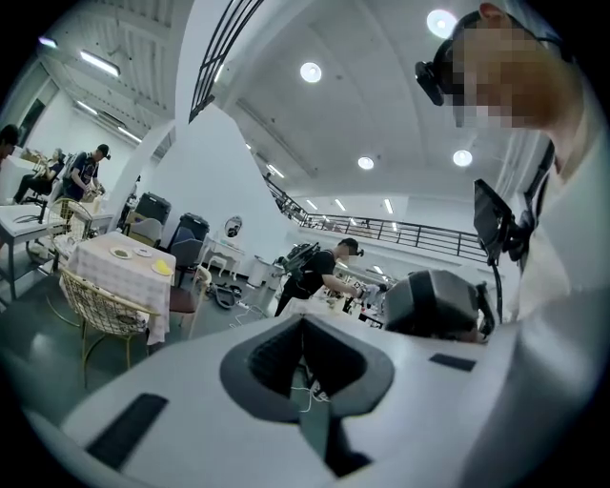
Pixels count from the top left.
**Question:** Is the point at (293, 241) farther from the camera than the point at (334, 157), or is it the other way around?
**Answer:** The point at (293, 241).

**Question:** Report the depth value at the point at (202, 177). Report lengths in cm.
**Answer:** 272 cm.

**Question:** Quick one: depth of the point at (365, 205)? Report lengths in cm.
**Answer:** 686 cm.

